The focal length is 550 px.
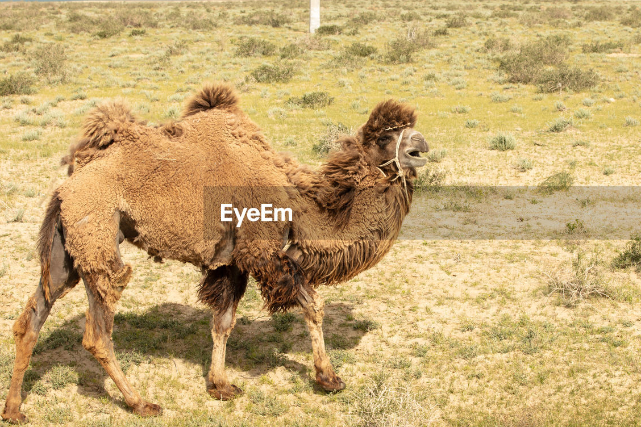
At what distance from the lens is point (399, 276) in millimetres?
7561

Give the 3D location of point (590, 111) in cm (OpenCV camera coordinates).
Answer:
(799, -302, 1655)

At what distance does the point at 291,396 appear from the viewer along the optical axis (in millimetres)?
5198

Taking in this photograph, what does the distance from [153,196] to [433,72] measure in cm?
2062

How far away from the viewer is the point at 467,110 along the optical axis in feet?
57.2

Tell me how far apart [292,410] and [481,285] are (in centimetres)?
337

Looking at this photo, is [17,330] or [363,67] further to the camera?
[363,67]

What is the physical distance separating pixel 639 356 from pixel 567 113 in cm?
1306

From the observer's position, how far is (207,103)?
512 centimetres

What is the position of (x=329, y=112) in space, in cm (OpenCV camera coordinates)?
(27, -310, 1703)

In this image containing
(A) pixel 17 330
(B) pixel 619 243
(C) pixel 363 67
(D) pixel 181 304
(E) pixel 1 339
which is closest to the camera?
(A) pixel 17 330

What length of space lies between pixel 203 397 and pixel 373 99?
597 inches

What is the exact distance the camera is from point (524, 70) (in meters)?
22.3

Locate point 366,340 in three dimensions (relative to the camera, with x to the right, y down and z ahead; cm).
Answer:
(51, 140, 612)

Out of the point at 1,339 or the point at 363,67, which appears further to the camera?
the point at 363,67

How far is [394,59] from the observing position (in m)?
26.0

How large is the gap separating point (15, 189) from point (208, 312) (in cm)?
577

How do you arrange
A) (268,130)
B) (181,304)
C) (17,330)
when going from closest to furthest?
(17,330)
(181,304)
(268,130)

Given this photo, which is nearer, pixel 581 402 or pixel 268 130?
pixel 581 402

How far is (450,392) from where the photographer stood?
5.18 m

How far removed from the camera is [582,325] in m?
6.28

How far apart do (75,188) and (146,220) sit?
611 millimetres

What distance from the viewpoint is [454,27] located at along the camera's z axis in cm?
3940
